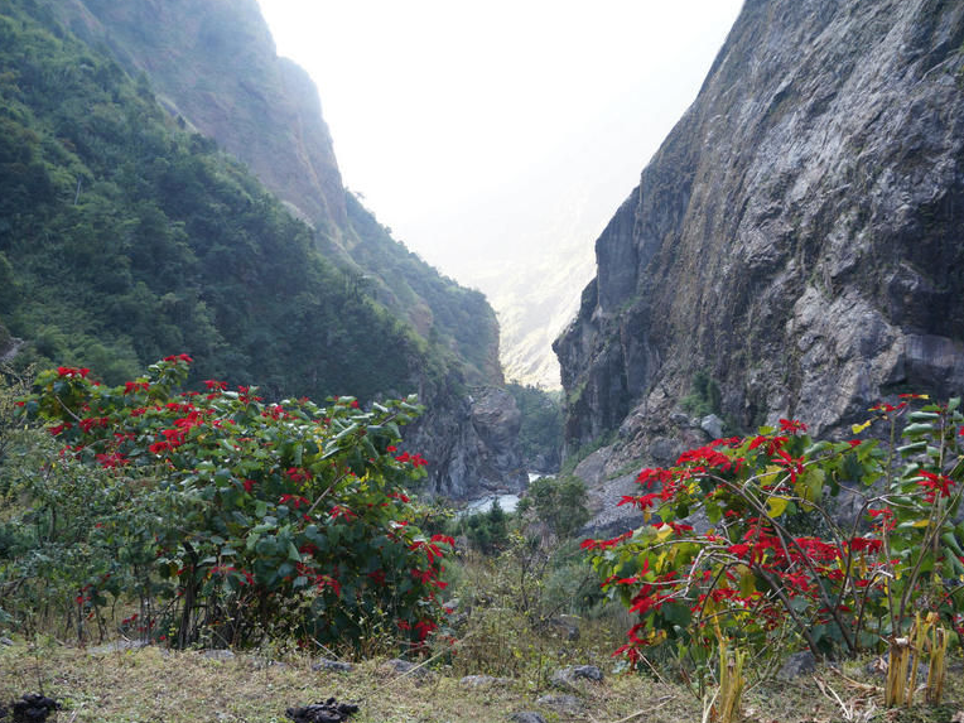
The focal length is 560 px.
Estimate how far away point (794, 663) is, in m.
3.10
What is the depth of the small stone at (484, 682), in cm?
306.4
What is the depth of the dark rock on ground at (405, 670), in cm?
312.5
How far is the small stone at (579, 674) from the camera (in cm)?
329.1
